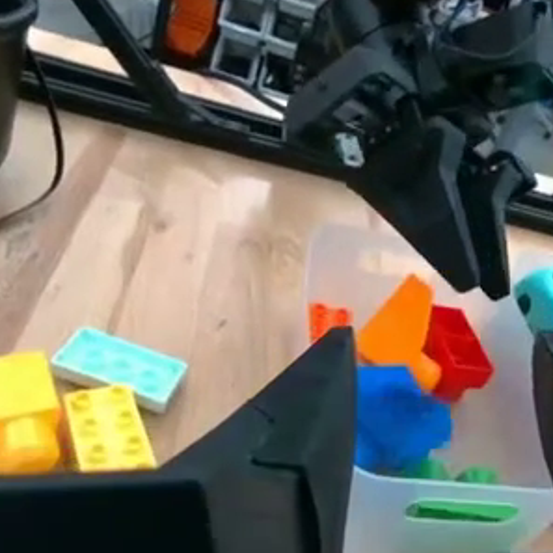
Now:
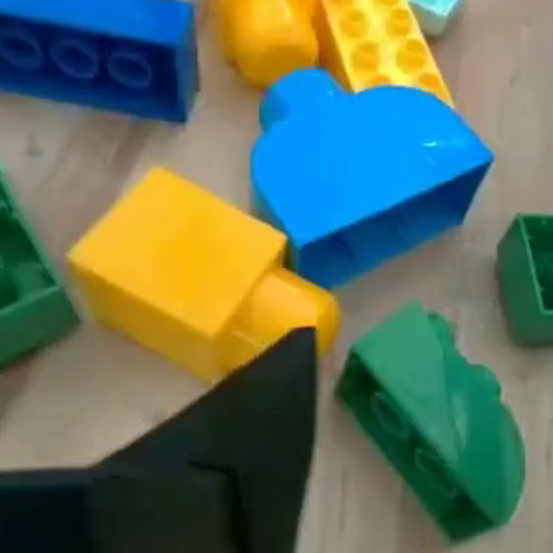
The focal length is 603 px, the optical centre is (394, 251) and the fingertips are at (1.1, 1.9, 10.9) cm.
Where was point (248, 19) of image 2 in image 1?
[3, 441]
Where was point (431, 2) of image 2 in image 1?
[152, 391]
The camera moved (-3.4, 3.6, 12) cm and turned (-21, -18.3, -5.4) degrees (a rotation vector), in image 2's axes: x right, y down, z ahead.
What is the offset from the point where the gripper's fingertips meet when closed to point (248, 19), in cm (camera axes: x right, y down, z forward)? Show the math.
Match in image 1: (3, 441)
Lens distortion: small
With the camera's turn undone = (3, 441) rotated by (21, 18.3, 5.4) degrees = (242, 180)
Parallax in y = 180 - 19 = 161 px
Pixels from centre = 180 - 251 = -71 px
Depth = (focal length * move down - pixels from centre * move ahead) / parallax = (603 * 3.6 - (-71) * 12) / 161 = (2170.8 - (-852)) / 161 = 3022.8 / 161 = 18.8 cm
Right of the camera = (x - centre x) * depth / focal length = (248 - 394) * 18.8 / 603 = -4.6 cm
Down from the camera = (y - centre y) * depth / focal length = (19 - 251) * 18.8 / 603 = -7.2 cm
Offset = (right, down, depth) - fingertips = (-4.6, -7.2, 18.8) - (1.1, 1.9, 10.9) = (-5.7, -9.1, 7.9) cm
Between the fingers? no
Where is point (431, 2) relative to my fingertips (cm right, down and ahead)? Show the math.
Match in image 1: (152, 391)
Lens distortion: small
With the camera's turn undone = (152, 391) rotated by (21, 18.3, 5.4) degrees = (359, 151)
Parallax in y = 151 - 2 = 149 px
Pixels from centre = 151 - 251 = -100 px
Depth = (focal length * move down - pixels from centre * move ahead) / parallax = (603 * 3.6 - (-100) * 12) / 149 = (2170.8 - (-1200)) / 149 = 3370.8 / 149 = 22.6 cm
Right of the camera = (x - centre x) * depth / focal length = (431 - 394) * 22.6 / 603 = 1.4 cm
Down from the camera = (y - centre y) * depth / focal length = (2 - 251) * 22.6 / 603 = -9.3 cm
Offset = (right, down, depth) - fingertips = (1.4, -9.3, 22.6) - (1.1, 1.9, 10.9) = (0.3, -11.2, 11.7) cm
Between the fingers? no
